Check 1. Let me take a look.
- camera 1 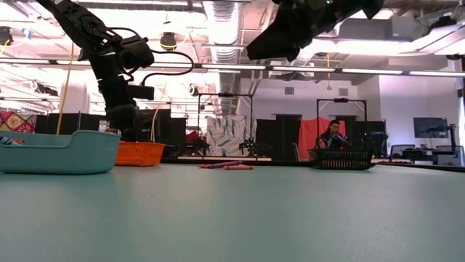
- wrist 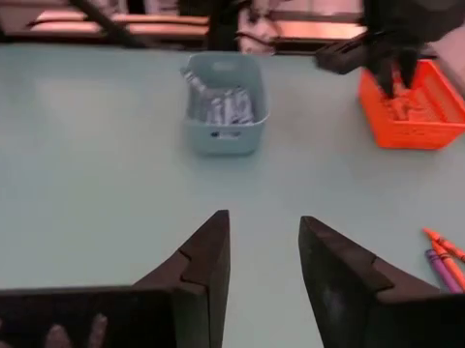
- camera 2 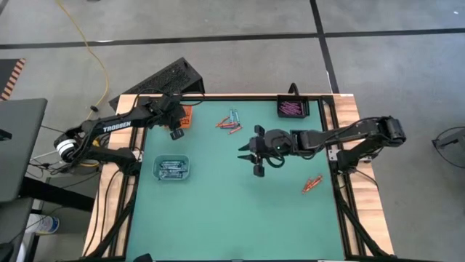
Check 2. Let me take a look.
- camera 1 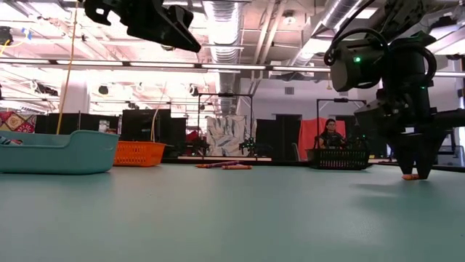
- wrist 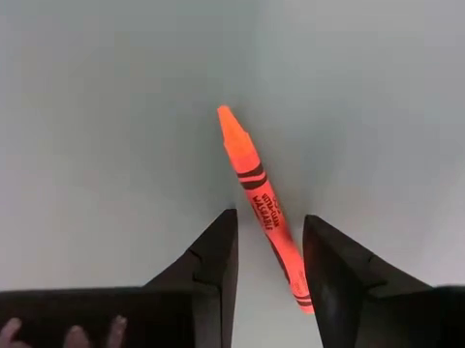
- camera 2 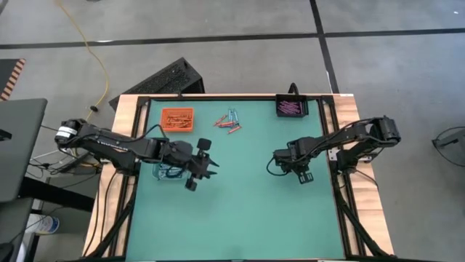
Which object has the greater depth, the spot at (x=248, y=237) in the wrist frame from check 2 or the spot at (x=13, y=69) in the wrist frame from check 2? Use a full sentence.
The spot at (x=248, y=237) in the wrist frame from check 2 sits farther back.
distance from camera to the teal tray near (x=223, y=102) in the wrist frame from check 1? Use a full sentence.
The camera is 433 millimeters from the teal tray near (x=223, y=102) in the wrist frame from check 1.
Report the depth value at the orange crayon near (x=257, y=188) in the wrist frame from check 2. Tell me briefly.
It's roughly 103 millimeters from the lens.
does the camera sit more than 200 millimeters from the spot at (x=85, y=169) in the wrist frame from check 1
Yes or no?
yes
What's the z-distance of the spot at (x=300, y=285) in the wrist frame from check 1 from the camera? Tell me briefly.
I'd say 293 millimeters.
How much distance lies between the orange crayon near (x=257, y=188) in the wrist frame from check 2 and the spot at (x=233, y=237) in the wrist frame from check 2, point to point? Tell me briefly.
Estimated: 23 millimeters.
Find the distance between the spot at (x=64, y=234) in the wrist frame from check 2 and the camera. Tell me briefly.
About 115 millimeters.
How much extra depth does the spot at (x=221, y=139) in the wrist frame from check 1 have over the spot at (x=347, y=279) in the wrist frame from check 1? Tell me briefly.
Around 296 millimeters, I think.
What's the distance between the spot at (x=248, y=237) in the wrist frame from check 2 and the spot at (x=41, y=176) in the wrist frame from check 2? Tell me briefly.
Best guess: 74 millimeters.
